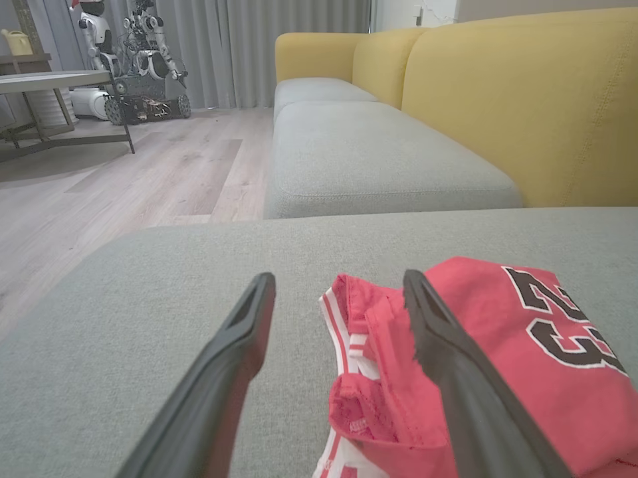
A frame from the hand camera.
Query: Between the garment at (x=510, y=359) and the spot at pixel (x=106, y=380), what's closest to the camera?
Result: The garment at (x=510, y=359), by the look of it.
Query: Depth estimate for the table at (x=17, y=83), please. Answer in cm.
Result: 151.0 cm from the camera.
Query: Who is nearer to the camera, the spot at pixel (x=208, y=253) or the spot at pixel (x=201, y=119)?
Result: That would be the spot at pixel (x=208, y=253).
